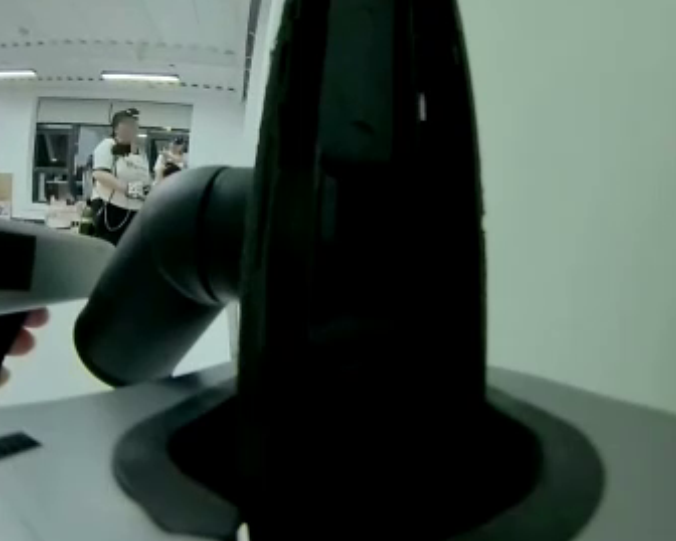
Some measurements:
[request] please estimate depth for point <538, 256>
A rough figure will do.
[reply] 183 millimetres
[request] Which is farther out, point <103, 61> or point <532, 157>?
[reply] point <103, 61>
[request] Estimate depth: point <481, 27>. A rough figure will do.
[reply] 201 millimetres
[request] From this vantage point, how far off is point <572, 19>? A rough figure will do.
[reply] 121 millimetres
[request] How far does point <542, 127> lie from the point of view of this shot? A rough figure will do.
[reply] 165 millimetres
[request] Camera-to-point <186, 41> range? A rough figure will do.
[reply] 3094 millimetres
